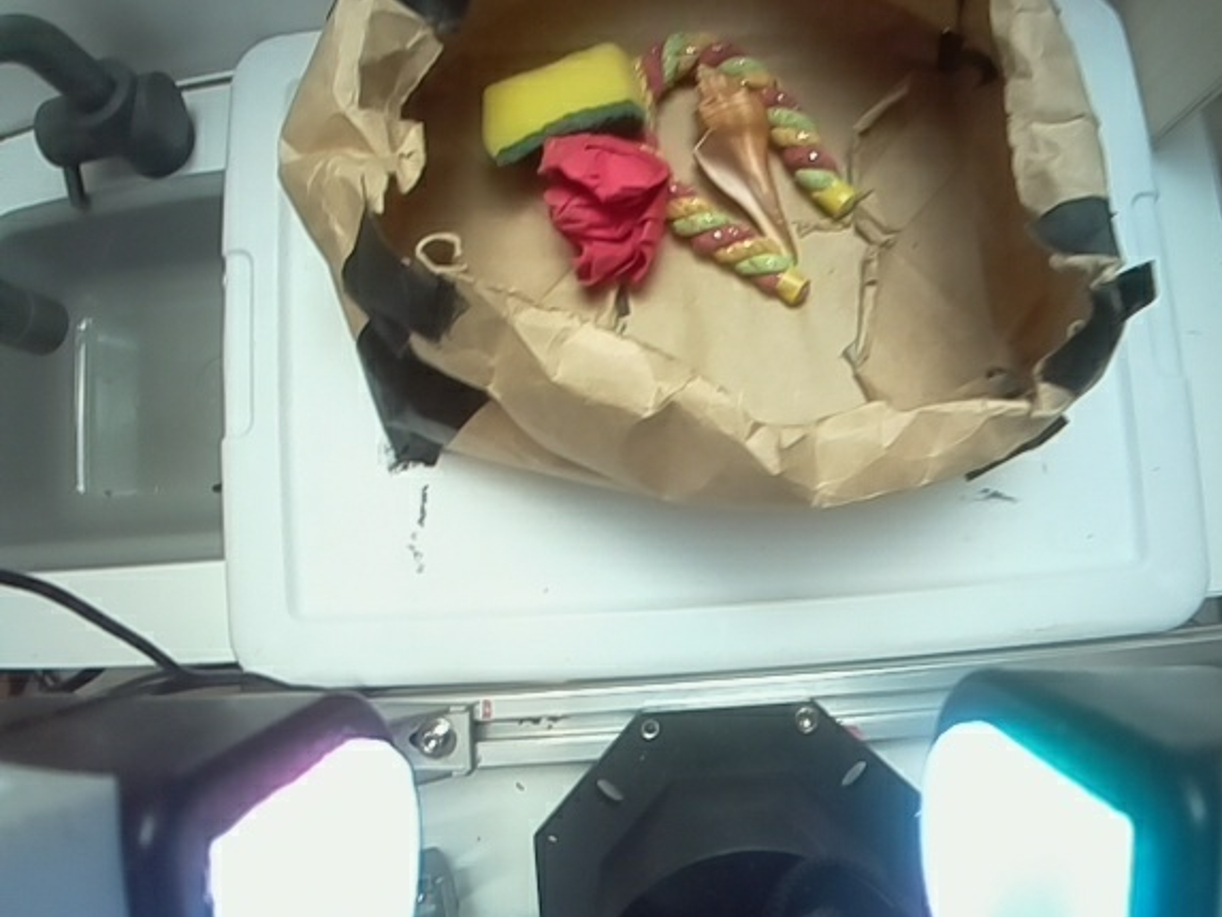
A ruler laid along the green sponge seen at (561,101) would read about 7 centimeters.
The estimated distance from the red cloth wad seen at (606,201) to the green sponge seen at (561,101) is 5 centimeters.
